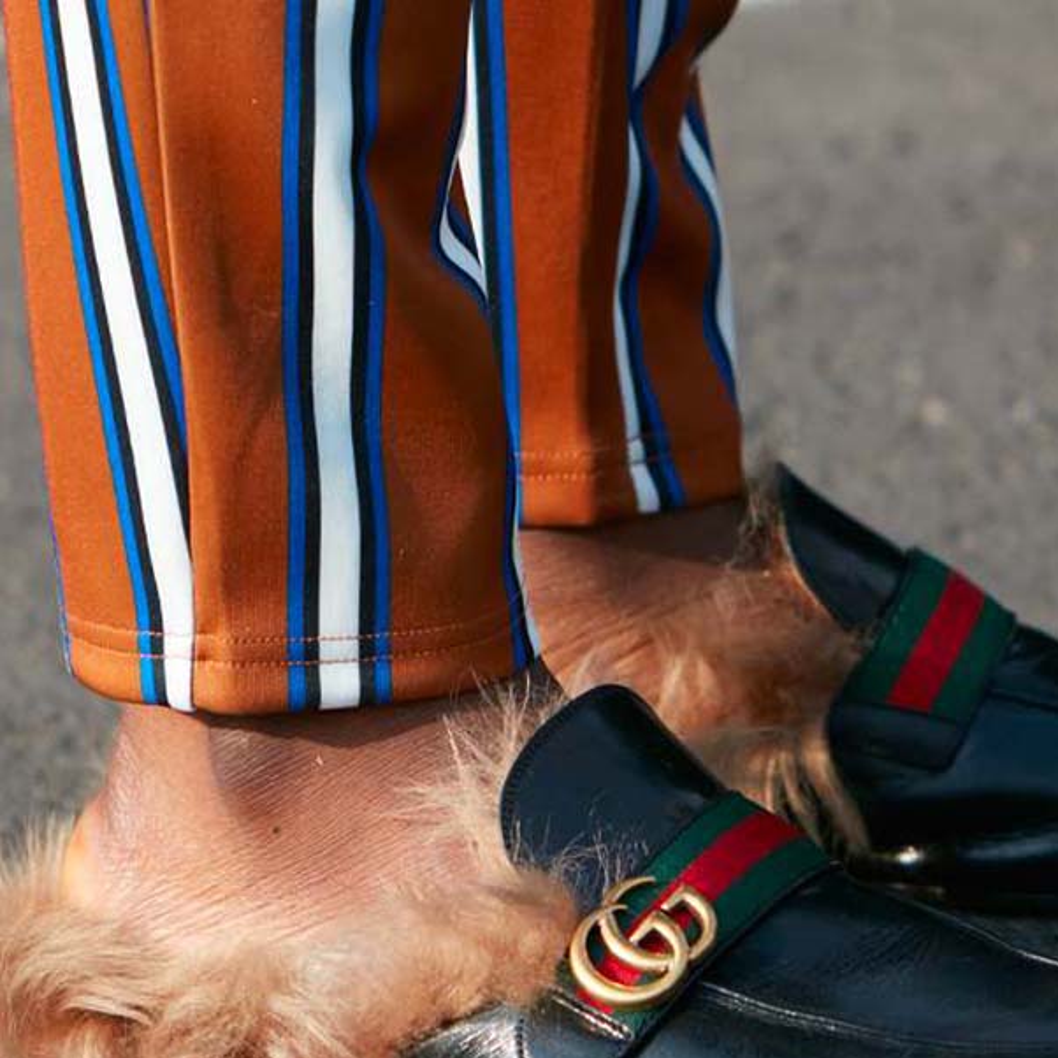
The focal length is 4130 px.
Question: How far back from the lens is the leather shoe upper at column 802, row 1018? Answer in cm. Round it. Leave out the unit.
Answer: 100

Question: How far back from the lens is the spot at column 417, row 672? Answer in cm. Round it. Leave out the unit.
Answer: 101

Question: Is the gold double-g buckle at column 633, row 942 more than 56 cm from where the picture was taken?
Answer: Yes.

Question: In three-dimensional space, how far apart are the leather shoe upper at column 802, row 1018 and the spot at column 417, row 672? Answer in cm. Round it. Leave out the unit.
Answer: 13

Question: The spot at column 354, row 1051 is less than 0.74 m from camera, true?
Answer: No.

